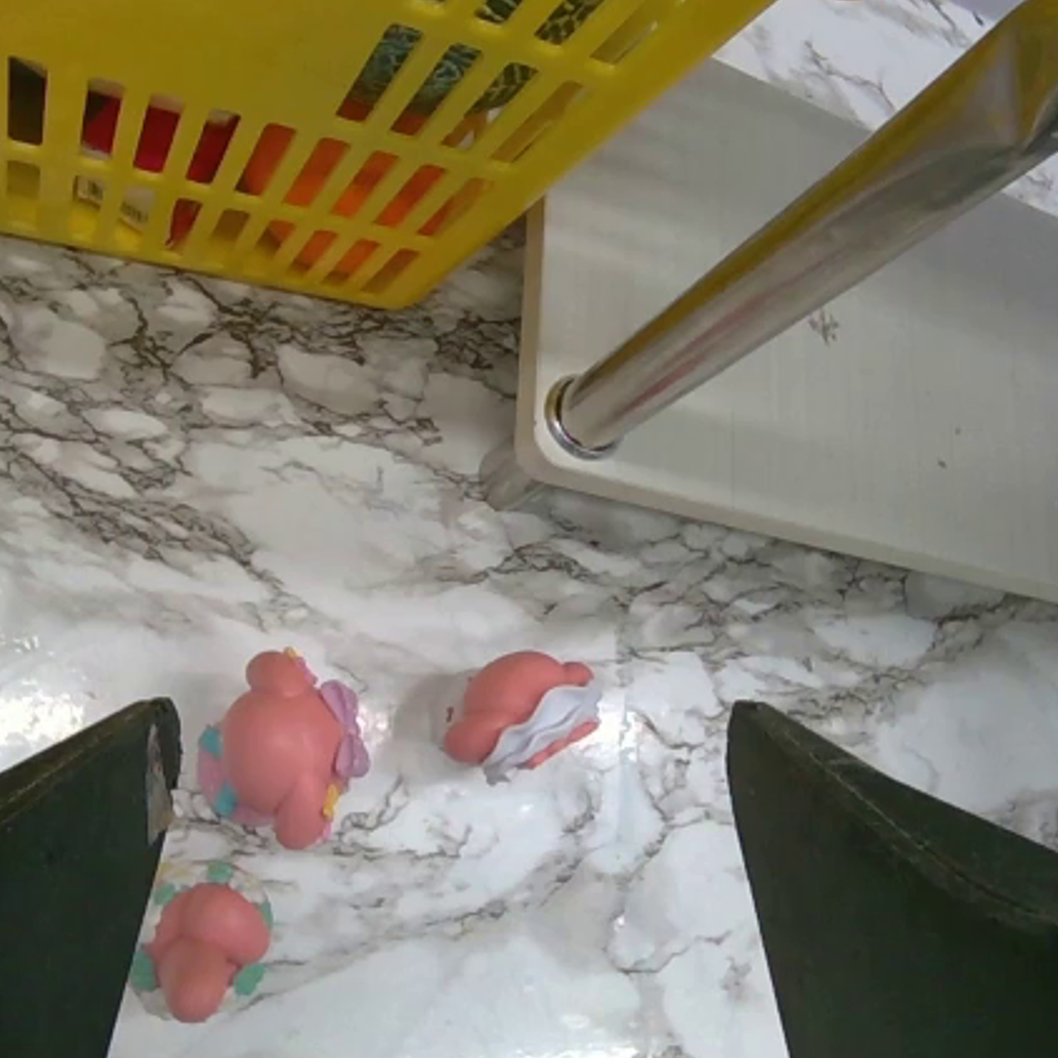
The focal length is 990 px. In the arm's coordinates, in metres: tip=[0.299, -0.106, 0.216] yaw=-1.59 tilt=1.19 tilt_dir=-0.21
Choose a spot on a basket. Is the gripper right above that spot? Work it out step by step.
Basket: pixel (324, 141)
Spot straight below the gripper: (241, 799)
Gap right in the image ≈ -0.002 m
Gap up in the image ≈ 0.176 m
Image right, in the arm's axes = (cos(yaw), sin(yaw)) = (cos(-1.59), sin(-1.59)) = (-0.019, -1.000)
Image up, in the arm's axes = (-sin(yaw), cos(yaw)) = (1.000, -0.019)
Move = gap right * image right + gap up * image up = -0.002 * (-0.019, -1.000) + 0.176 * (1.000, -0.019) = (0.176, -0.001) m
Goal = tip + move = (0.299, -0.106) + (0.176, -0.001) = (0.475, -0.107) m
Distance to move = sqrt(0.176^2 + (-0.001)^2) = 0.176 m
Lined up (within 0.02 m)? 0.176 >= 0.02, so no
